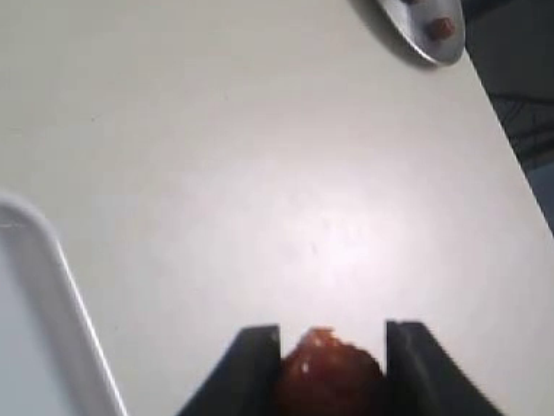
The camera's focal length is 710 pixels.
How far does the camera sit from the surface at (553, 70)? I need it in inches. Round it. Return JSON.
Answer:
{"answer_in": 124}
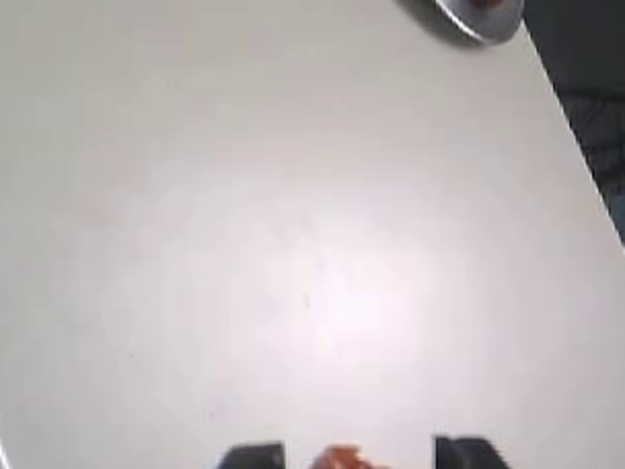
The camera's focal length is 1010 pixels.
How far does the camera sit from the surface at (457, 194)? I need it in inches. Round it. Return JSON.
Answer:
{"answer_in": 24}
